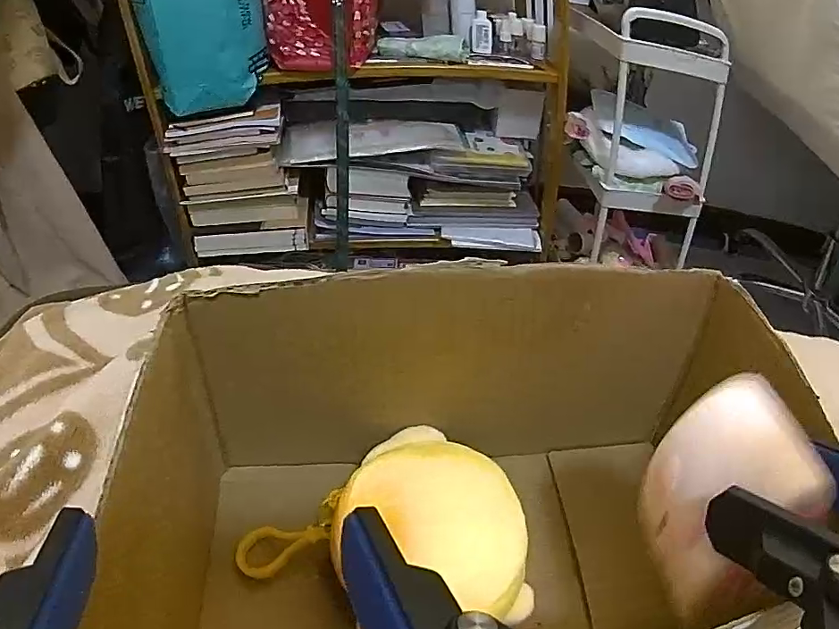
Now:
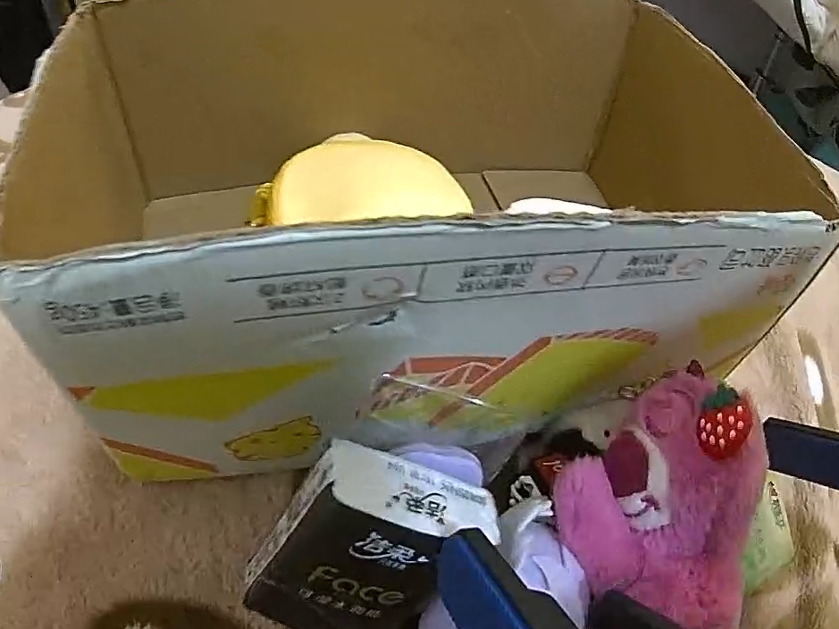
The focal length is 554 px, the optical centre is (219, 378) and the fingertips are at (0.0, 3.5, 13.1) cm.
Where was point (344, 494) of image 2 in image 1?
out of view
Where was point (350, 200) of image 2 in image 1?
[411, 536]
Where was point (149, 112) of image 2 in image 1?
[234, 398]
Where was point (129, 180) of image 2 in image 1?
[209, 459]
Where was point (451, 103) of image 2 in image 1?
[524, 398]
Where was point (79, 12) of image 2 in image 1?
[171, 295]
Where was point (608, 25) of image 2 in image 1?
[685, 306]
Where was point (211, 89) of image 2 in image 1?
[294, 385]
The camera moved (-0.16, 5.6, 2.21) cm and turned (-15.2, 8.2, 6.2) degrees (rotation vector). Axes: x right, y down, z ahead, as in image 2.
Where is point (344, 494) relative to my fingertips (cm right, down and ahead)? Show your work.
Match in image 1: out of view, so can't triangulate
Depth: about 11.4 cm
Right of the camera: about 2.7 cm
Down from the camera: about 2.5 cm
From the fingertips = (right, down, depth) - fingertips = (2.7, 2.5, 11.4) - (0.0, 3.5, 13.1) = (2.7, -1.0, -1.7) cm
Would closing now pinch that exact spot? maybe
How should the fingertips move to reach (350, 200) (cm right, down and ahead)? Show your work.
Match in image 1: (411, 536)
Lens distortion: too large to triangulate
Depth: about 18.2 cm
Right of the camera: about 4.6 cm
Down from the camera: about -6.2 cm
From the fingertips = (right, down, depth) - fingertips = (4.6, -6.2, 18.2) - (0.0, 3.5, 13.1) = (4.6, -9.7, 5.1) cm
Would closing now pinch that exact spot? no
